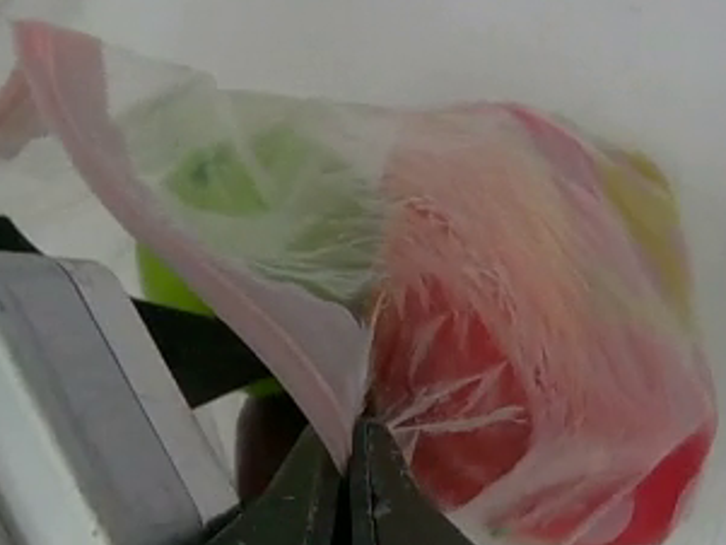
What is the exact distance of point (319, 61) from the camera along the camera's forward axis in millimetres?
465

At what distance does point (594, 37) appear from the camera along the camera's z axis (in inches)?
17.44

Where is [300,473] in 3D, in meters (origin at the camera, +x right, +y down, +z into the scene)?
(-0.008, 0.025, 0.116)

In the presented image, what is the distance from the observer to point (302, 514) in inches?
3.99

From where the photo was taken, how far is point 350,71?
0.461 metres

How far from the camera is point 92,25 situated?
490 millimetres

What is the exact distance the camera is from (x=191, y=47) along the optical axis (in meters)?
0.478

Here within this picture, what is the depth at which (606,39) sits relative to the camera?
0.442m

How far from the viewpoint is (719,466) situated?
400mm

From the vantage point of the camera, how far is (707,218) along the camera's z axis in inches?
16.50
